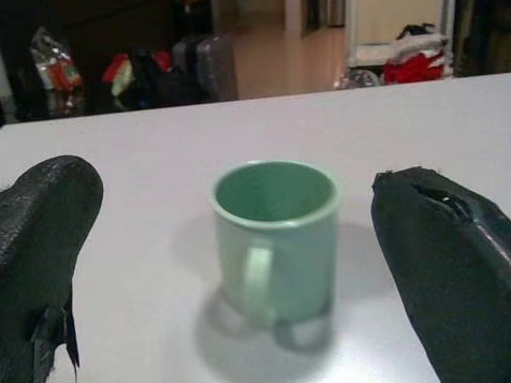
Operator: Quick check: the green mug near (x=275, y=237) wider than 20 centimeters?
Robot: No.
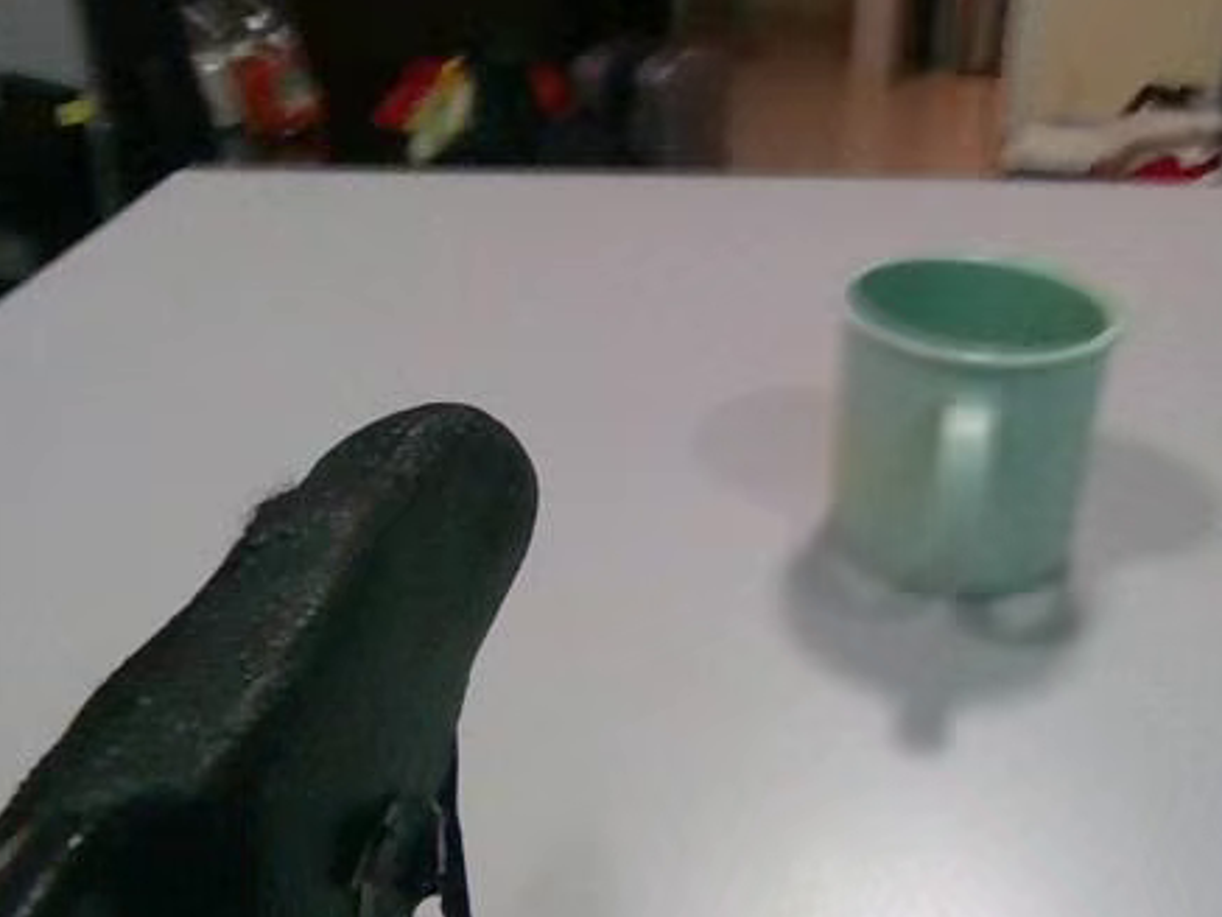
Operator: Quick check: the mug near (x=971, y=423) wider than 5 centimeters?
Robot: Yes.
